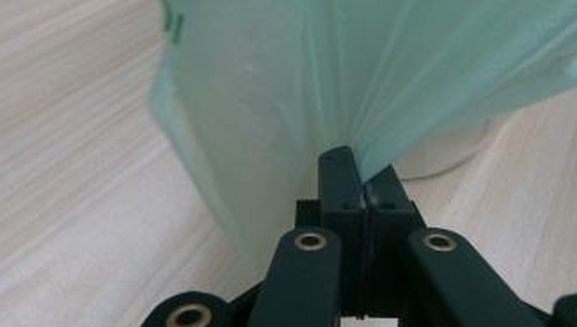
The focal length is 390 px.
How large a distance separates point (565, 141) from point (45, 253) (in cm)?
24.5

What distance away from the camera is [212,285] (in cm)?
14.1

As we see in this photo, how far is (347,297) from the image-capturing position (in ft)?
0.262

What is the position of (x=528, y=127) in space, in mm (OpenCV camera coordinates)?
(130, -20, 199)

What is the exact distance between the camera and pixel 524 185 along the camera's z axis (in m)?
0.178

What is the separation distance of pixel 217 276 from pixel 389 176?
0.258ft

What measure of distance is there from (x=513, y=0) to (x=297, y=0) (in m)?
0.062

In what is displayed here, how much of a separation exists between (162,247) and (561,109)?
8.75 inches

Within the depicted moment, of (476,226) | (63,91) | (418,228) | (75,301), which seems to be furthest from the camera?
(63,91)

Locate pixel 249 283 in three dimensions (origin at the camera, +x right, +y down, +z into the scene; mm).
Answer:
(-13, 41, 135)

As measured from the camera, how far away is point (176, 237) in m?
0.150

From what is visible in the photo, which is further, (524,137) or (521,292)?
(524,137)

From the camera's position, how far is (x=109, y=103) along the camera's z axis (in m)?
0.182

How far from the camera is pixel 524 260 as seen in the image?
6.14 inches

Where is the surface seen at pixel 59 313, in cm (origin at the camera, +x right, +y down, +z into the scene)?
(-7.5, 4.9, 13.3)

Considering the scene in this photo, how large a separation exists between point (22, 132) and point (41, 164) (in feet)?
0.066

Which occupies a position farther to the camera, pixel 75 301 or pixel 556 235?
pixel 556 235

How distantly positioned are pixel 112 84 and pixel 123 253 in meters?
0.087

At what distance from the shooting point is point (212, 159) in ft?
0.497

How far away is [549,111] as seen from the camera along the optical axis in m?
0.207

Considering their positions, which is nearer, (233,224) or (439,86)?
(439,86)

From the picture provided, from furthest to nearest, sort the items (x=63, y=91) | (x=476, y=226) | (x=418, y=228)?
(x=63, y=91) > (x=476, y=226) > (x=418, y=228)

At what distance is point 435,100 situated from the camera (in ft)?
0.328
